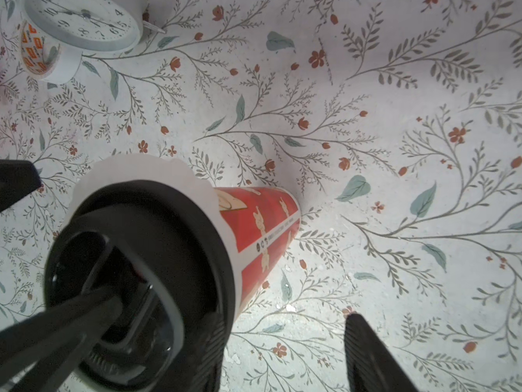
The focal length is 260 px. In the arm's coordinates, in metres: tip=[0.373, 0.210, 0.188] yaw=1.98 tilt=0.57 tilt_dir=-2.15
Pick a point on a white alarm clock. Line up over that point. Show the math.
White alarm clock: at (85, 6)
Where the gripper would land: (342, 237)
Gap right in the image ≈ -0.247 m
Gap up in the image ≈ 0.214 m
Image right, in the arm's axes = (cos(yaw), sin(yaw)) = (cos(1.98), sin(1.98)) = (-0.398, 0.917)
Image up, in the arm's axes = (-sin(yaw), cos(yaw)) = (-0.917, -0.398)
Move = gap right · image right + gap up · image up = -0.247 · (-0.398, 0.917) + 0.214 · (-0.917, -0.398) = (-0.098, -0.312) m
Target = tip + move = (0.373, 0.210) + (-0.098, -0.312) = (0.275, -0.102) m
Length of the move = √((-0.098)² + (-0.312)²) = 0.327 m
Already lined up (within 0.02 m)? 0.327 ≥ 0.02, so no
